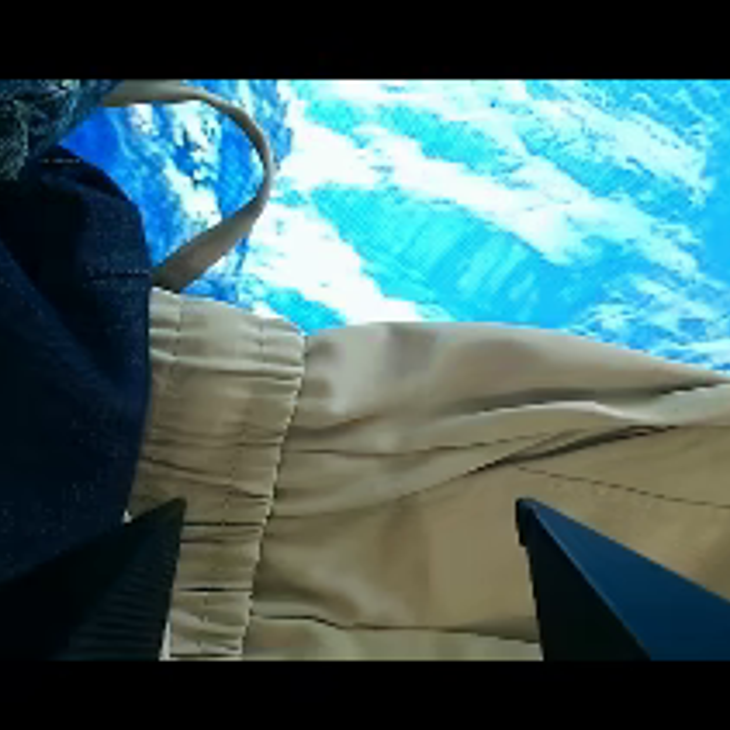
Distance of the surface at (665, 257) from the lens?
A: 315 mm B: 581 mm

A: 315 mm

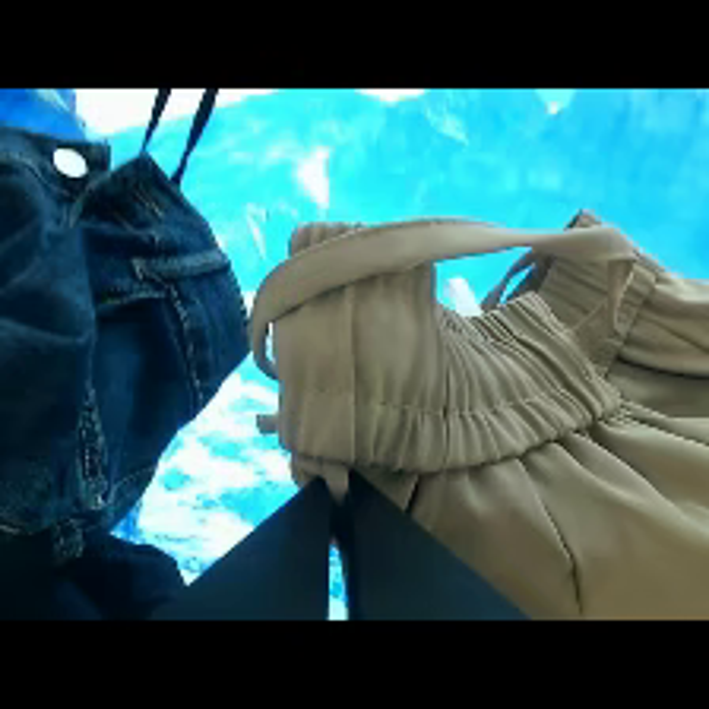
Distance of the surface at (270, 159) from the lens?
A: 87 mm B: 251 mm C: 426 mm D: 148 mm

C: 426 mm

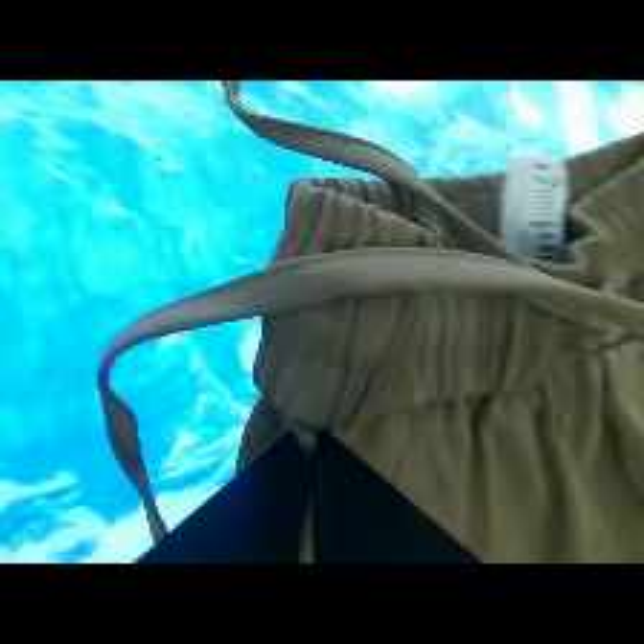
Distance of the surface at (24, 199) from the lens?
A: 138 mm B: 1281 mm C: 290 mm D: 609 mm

C: 290 mm

